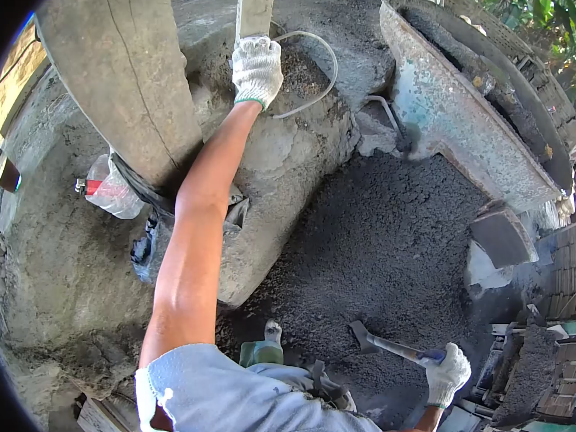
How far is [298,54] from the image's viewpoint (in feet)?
2.265

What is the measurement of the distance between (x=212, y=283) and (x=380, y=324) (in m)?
1.105

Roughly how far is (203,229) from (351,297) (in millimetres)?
937

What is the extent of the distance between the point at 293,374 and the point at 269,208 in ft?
1.817

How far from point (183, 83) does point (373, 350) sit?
55.52 inches

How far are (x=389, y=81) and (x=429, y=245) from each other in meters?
0.696

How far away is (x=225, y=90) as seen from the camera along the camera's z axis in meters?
0.572

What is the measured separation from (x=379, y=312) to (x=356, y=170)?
2.312ft

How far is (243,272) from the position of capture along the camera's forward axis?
82.2 centimetres

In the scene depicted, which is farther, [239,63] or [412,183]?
[412,183]

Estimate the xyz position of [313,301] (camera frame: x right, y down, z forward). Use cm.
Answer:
(12.7, 44.7, 111.6)

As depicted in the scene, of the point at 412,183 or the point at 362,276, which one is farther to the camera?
the point at 362,276

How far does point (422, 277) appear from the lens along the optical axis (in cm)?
85.3

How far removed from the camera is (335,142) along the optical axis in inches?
35.03

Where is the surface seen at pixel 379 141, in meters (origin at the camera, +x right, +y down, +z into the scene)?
(0.399, -0.335, 0.904)

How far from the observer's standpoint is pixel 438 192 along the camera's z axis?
2.356ft

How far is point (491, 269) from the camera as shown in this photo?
929 mm

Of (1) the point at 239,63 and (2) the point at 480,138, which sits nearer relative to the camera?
(1) the point at 239,63

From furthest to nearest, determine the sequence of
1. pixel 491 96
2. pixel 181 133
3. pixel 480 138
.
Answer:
pixel 491 96 → pixel 480 138 → pixel 181 133

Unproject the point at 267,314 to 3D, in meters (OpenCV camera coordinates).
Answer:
(-0.128, 0.560, 1.206)

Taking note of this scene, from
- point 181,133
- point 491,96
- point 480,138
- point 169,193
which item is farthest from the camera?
point 491,96

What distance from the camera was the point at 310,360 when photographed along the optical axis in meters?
1.164

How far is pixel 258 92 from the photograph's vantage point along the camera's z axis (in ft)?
1.199
